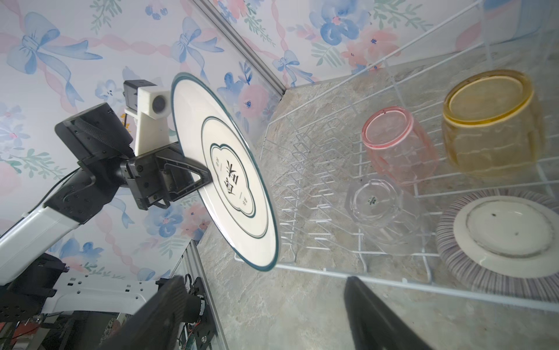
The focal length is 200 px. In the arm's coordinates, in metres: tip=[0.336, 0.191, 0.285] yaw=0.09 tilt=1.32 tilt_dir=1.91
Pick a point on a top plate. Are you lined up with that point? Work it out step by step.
Top plate: pixel (235, 197)
Spot straight below the gripper: (416, 336)
Error right in the image ≈ -0.058 m
Error up in the image ≈ 0.093 m
Image right, in the arm's axes = (cos(yaw), sin(yaw)) = (cos(0.09), sin(0.09)) = (0.996, 0.090)
Image up, in the arm's axes = (-sin(yaw), cos(yaw)) = (-0.090, 0.996)
Move = error right · image right + error up · image up = -0.058 · (0.996, 0.090) + 0.093 · (-0.090, 0.996) = (-0.066, 0.087) m
Target = tip + move = (0.336, 0.191) + (-0.066, 0.087) = (0.270, 0.278) m
Distance to move = √((-0.066)² + 0.087²) = 0.109 m
Lined up (within 0.02 m)? 0.109 ≥ 0.02, so no
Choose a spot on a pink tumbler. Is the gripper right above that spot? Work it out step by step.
Pink tumbler: pixel (402, 153)
Spot straight below the gripper: (416, 336)
Error right in the image ≈ 0.089 m, ignoring height (the point only appears left of the landing spot because of the viewpoint)
Error up in the image ≈ 0.160 m
Image right, in the arm's axes = (cos(yaw), sin(yaw)) = (cos(0.09), sin(0.09)) = (0.996, 0.090)
Image up, in the arm's axes = (-sin(yaw), cos(yaw)) = (-0.090, 0.996)
Move = error right · image right + error up · image up = 0.089 · (0.996, 0.090) + 0.160 · (-0.090, 0.996) = (0.074, 0.167) m
Target = tip + move = (0.336, 0.191) + (0.074, 0.167) = (0.410, 0.358) m
Distance to move = √(0.074² + 0.167²) = 0.183 m
Lined up (within 0.02 m)? 0.183 ≥ 0.02, so no
